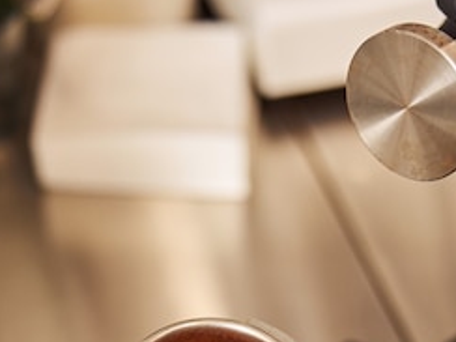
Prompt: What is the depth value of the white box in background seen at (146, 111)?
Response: 94.6 centimetres

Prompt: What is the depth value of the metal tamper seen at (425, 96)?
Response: 65.0 centimetres

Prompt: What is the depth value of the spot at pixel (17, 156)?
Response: 98.5 centimetres

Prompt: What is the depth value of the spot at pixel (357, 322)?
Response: 89.6 centimetres

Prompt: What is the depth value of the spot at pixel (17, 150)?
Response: 98.9 centimetres

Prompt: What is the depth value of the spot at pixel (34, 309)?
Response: 89.7 centimetres

